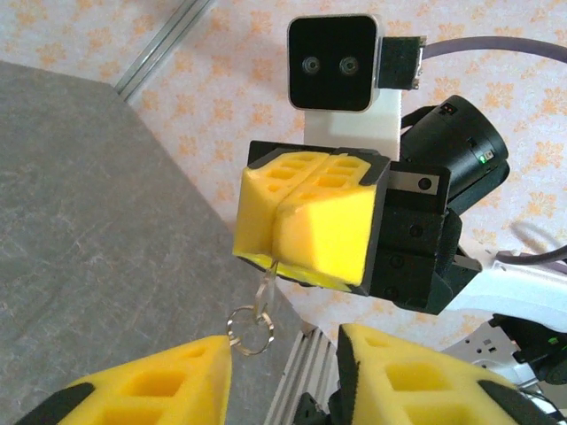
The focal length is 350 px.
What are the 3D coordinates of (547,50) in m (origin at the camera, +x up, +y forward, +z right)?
(0.120, 0.255, 0.198)

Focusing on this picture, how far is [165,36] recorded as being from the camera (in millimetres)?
770

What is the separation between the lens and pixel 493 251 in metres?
0.324

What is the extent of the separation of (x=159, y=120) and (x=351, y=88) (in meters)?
0.771

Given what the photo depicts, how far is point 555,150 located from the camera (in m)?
0.639

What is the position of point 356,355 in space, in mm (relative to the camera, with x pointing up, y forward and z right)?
(-29, 72, 16)

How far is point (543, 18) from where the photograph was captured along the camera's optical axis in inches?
23.95

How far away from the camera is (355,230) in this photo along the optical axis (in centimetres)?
10.8

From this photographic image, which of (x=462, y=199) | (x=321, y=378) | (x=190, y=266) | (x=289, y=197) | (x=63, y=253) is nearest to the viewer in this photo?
(x=289, y=197)

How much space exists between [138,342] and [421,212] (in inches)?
15.54

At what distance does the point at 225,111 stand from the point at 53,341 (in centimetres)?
57.9

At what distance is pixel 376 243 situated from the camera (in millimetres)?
135

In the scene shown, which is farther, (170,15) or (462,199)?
(170,15)

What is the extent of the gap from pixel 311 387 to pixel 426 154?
0.566 meters

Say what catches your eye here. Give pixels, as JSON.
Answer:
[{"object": "key", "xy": [267, 280]}]

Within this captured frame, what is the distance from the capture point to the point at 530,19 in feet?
2.011

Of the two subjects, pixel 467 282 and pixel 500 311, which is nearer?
pixel 467 282

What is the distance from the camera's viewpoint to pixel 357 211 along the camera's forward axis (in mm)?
107
